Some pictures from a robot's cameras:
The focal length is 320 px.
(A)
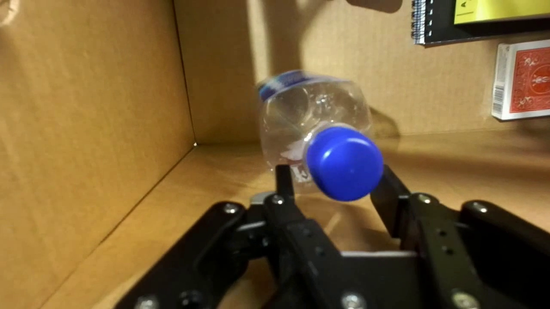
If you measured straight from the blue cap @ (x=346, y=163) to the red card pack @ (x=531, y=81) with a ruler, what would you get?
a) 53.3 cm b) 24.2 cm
b
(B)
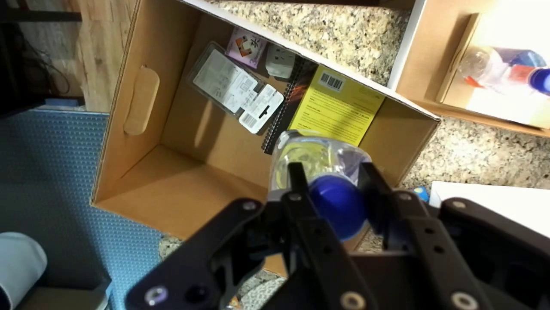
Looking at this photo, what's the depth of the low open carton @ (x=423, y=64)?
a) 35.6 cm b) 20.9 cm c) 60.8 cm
c
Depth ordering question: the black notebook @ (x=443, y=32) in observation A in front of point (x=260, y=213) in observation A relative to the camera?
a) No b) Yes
a
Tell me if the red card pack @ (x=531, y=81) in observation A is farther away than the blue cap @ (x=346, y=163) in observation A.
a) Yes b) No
a
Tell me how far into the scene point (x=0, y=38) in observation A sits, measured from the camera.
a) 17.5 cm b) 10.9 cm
b
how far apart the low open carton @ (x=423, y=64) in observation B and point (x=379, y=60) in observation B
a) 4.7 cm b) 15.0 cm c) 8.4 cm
c
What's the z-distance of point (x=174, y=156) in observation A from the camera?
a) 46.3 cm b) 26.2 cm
b
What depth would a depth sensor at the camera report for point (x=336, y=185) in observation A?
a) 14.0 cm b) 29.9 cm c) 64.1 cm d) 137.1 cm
a
